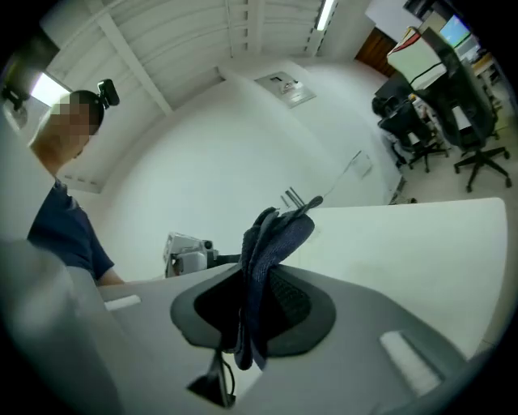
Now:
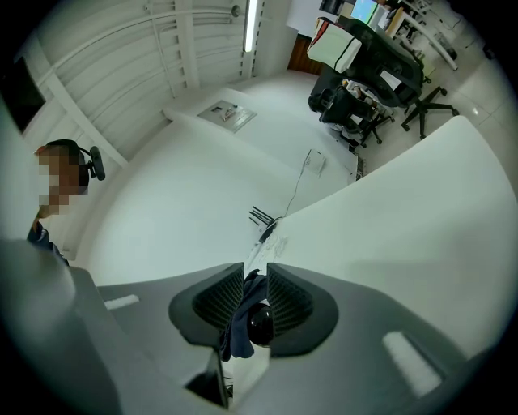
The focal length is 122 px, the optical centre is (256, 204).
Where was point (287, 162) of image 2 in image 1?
[335, 155]
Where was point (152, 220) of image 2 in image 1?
[187, 172]
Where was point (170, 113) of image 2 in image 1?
[225, 71]
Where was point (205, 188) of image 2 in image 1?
[246, 155]
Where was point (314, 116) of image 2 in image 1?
[373, 118]
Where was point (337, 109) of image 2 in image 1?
[398, 121]
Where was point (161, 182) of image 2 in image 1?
[204, 139]
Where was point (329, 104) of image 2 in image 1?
[392, 113]
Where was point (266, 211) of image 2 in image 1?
[301, 196]
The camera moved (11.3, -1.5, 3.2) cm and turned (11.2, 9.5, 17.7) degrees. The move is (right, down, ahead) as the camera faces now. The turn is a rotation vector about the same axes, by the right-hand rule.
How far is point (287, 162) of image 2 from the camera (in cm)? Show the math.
In image 1: (335, 155)
Lens distortion: too large to triangulate
Estimated depth ≈ 113.2 cm
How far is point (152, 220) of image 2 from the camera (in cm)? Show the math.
In image 1: (187, 172)
Lens distortion: too large to triangulate
Estimated depth ≈ 98.9 cm
